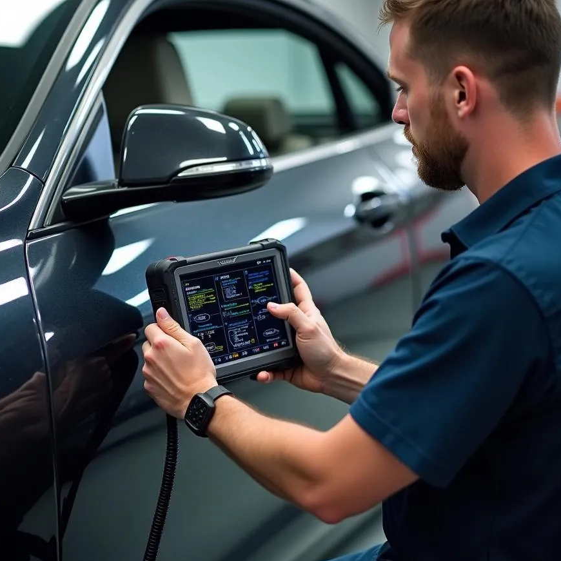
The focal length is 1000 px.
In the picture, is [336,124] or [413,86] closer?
[413,86]

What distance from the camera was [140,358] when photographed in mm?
1399

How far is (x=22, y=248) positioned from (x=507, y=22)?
2.19 ft

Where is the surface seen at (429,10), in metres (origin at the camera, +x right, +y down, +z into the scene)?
(0.18, -0.33, 1.23)

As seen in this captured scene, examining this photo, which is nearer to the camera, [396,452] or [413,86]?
[396,452]

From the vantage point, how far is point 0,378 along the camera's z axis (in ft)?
3.84

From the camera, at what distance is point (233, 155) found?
60.6 inches

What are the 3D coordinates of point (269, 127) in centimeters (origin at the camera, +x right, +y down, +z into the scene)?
(-3, -44, 290)

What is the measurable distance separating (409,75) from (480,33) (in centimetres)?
11

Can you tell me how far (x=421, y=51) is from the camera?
1246 millimetres

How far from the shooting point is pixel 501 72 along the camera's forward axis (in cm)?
119

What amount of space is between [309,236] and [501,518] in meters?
0.87

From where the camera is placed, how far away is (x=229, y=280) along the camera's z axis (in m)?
1.43

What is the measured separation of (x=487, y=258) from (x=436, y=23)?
321 mm

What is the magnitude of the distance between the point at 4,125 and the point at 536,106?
2.62 feet

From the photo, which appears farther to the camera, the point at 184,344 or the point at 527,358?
the point at 184,344

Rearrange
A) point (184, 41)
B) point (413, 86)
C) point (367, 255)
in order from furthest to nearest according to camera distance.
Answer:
point (184, 41)
point (367, 255)
point (413, 86)

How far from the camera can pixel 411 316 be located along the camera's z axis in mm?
2424

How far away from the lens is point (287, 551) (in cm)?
185

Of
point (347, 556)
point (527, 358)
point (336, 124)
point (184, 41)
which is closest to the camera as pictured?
point (527, 358)

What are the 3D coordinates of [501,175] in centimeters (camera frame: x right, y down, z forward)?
(27, -13, 123)

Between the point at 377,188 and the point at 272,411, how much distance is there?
2.54 ft

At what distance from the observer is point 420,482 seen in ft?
4.01
